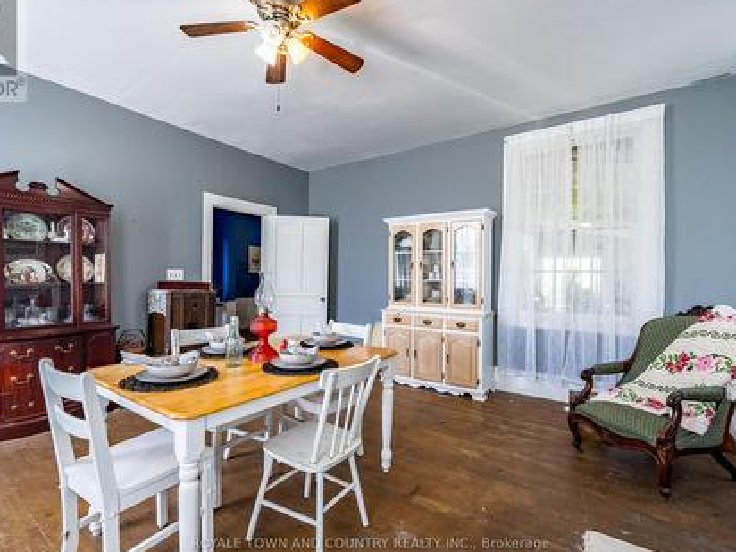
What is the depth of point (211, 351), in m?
2.109
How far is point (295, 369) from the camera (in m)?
1.806
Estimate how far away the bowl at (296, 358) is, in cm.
188.3
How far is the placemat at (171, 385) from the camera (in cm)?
154.5
